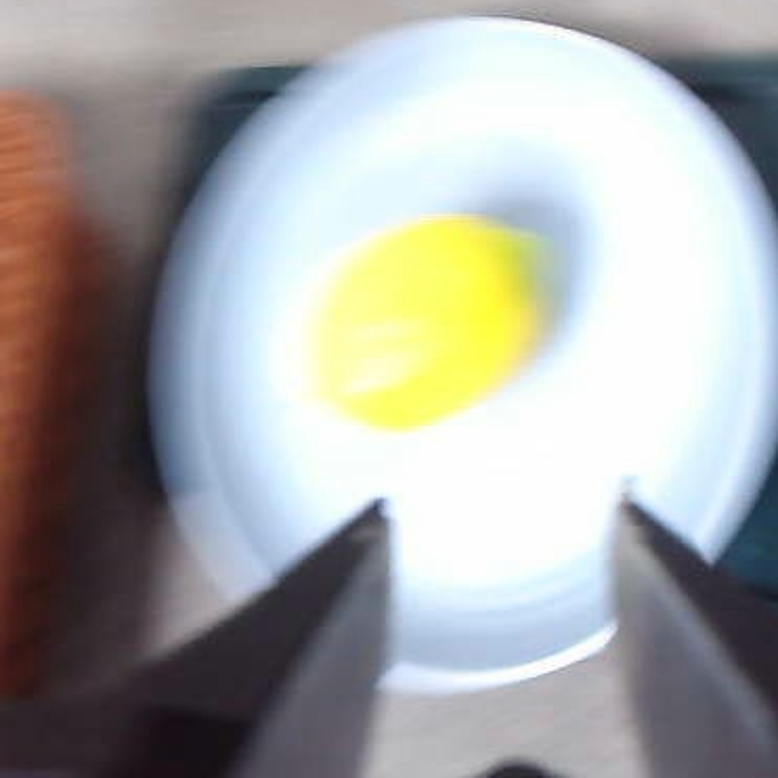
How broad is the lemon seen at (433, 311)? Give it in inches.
approximately 2.5 inches
